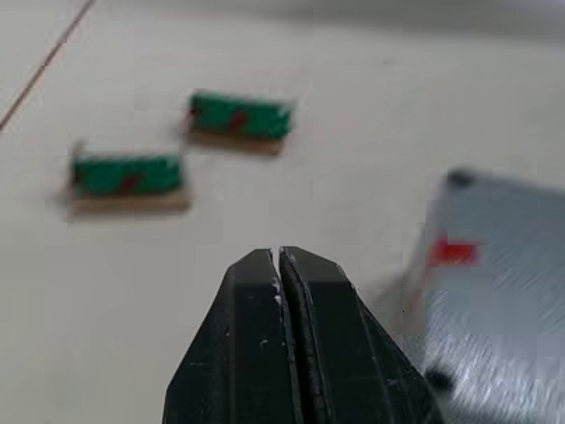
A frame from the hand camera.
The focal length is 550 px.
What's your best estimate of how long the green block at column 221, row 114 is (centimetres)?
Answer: Best guess, 4.5 cm.
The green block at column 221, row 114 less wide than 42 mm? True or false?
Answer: true
